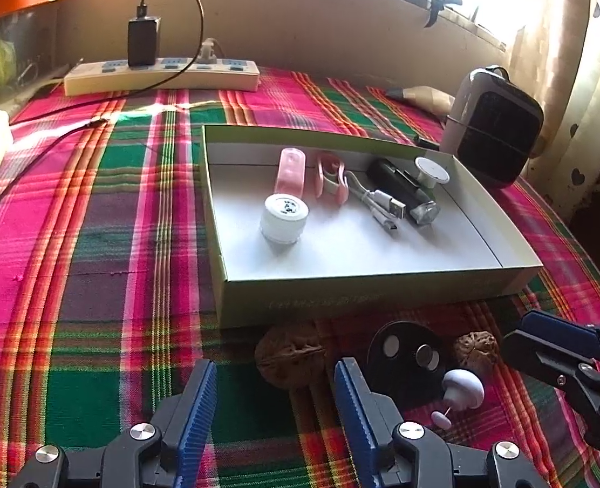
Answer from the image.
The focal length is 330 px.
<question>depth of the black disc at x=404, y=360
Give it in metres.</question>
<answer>0.144 m</answer>
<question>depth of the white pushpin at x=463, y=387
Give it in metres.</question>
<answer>0.136 m</answer>
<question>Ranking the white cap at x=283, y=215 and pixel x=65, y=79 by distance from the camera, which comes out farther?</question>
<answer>pixel x=65, y=79</answer>
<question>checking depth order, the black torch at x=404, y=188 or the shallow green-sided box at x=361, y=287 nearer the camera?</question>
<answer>the shallow green-sided box</answer>
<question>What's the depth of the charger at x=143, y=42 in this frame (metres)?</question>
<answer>0.325 m</answer>
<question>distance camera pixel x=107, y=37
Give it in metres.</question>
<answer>0.425 m</answer>
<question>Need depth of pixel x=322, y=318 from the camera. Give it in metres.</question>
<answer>0.165 m</answer>
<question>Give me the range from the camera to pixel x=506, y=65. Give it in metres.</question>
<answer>0.511 m</answer>
